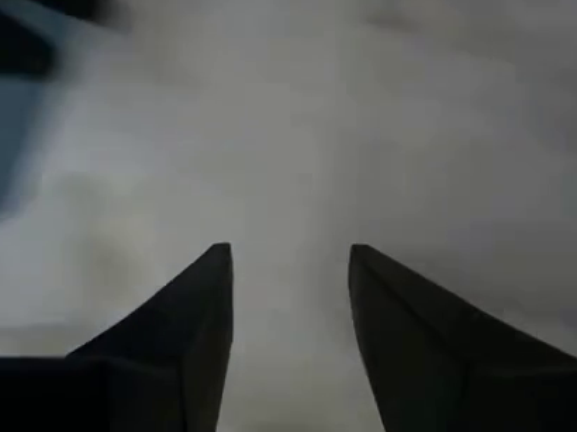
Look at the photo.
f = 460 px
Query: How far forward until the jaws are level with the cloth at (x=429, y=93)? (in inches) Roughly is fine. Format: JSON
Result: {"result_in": 2}
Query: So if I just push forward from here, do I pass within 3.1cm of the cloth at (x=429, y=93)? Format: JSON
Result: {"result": false}
